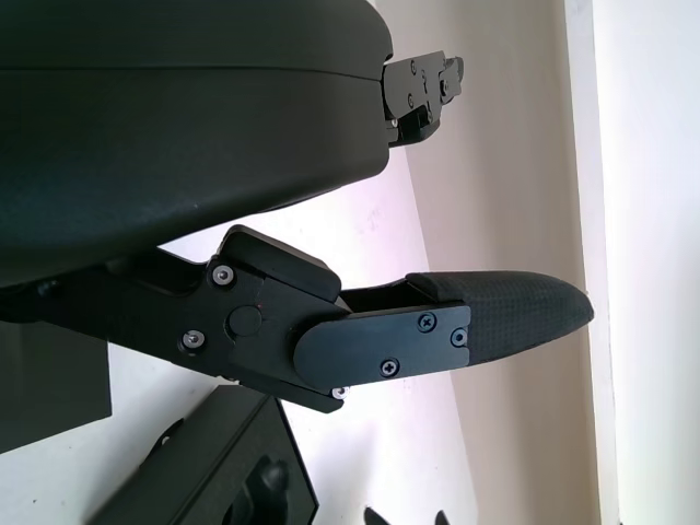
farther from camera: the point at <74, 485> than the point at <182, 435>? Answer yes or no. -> No.
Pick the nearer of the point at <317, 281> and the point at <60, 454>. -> The point at <317, 281>.
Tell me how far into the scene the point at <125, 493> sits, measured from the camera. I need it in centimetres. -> 16.3 centimetres.
